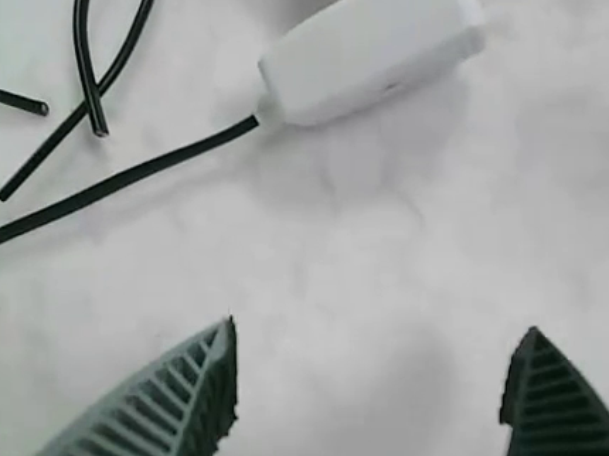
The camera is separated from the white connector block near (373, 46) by 0.136 metres.
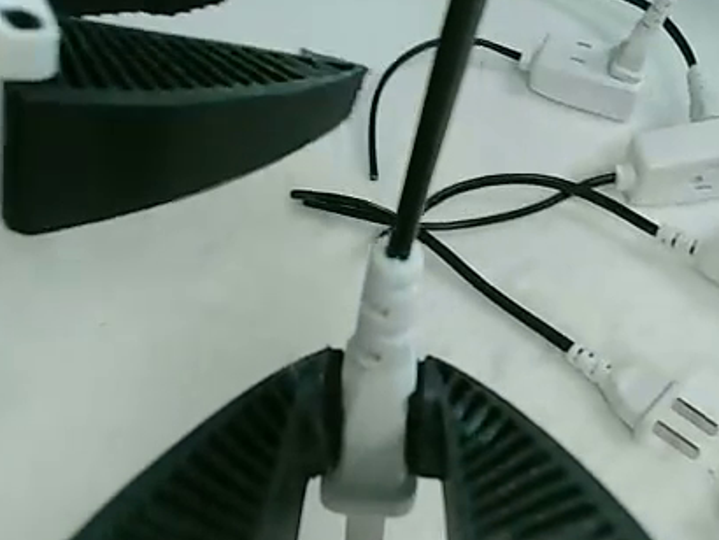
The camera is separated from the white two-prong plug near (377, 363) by 0.121 metres.
